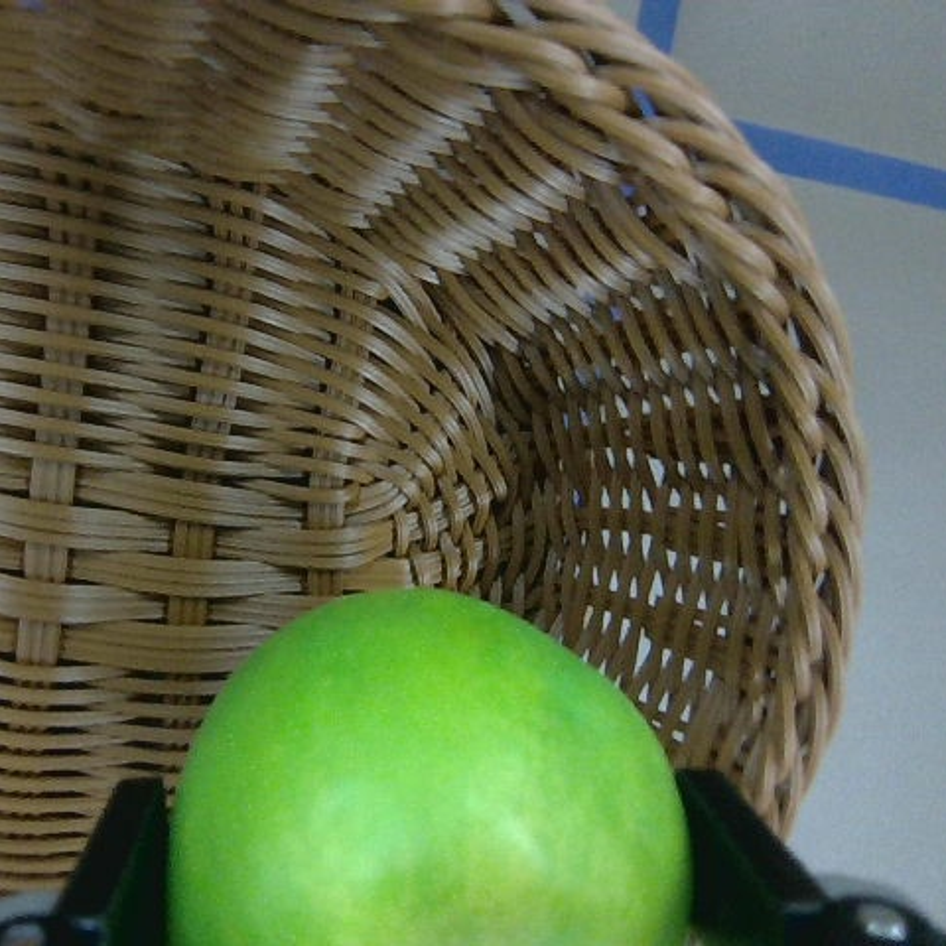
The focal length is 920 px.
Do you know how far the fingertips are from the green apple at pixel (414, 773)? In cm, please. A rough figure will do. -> ~3cm
